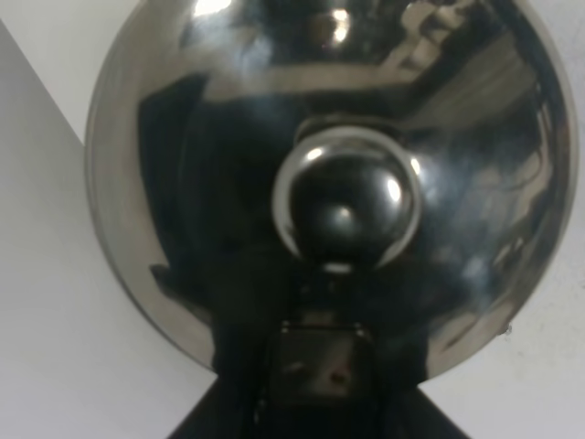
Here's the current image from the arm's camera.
Between the spot at (569,251) and the spot at (569,65), which is nearer the lens?
spot at (569,65)
Are the camera and the spot at (501,421) separated by more than 100 mm? Yes or no?
yes
How far is the spot at (569,251) to the spot at (58,34) (mm)?
264
What's the distance from my viewpoint to the spot at (58,34) (mm)?
290
